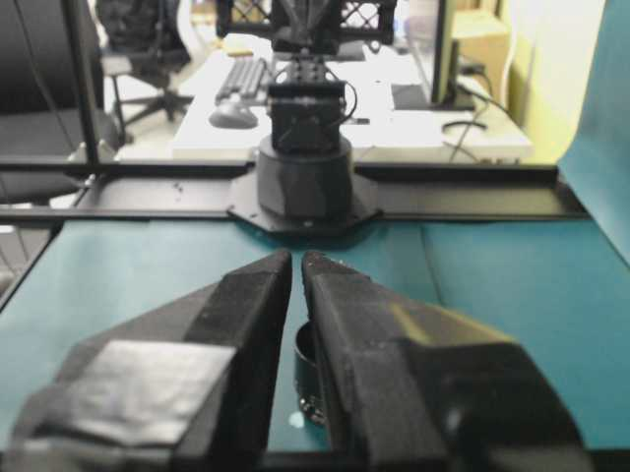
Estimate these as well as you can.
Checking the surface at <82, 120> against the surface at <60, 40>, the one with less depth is the surface at <82, 120>.
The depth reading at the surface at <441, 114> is 1.284 m.
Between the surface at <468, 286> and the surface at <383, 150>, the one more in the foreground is the surface at <468, 286>.
